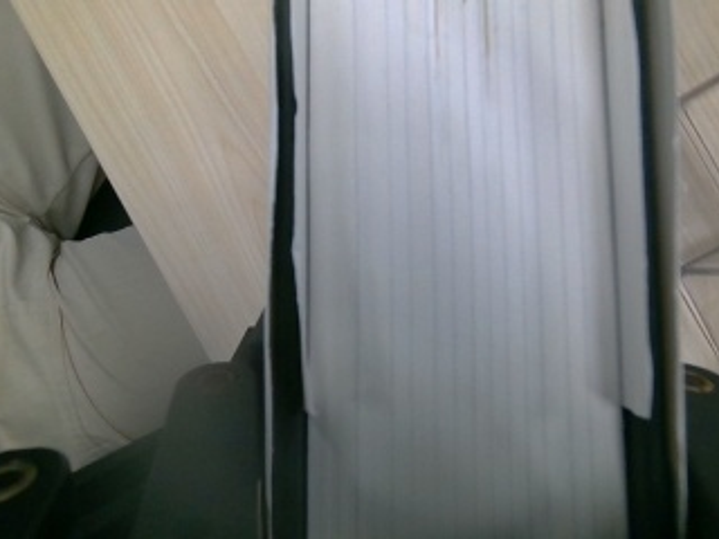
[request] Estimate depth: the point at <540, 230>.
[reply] Roughly 0.066 m
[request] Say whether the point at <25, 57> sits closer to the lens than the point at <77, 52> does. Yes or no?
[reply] No
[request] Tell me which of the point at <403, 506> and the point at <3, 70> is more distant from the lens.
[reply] The point at <3, 70>
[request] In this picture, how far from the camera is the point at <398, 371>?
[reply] Roughly 0.068 m
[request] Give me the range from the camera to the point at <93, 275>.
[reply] Roughly 0.388 m
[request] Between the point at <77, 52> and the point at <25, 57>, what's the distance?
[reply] Roughly 0.112 m
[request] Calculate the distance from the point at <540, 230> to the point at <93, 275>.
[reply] Roughly 0.397 m
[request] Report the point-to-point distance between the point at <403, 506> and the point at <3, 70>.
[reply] Roughly 0.446 m
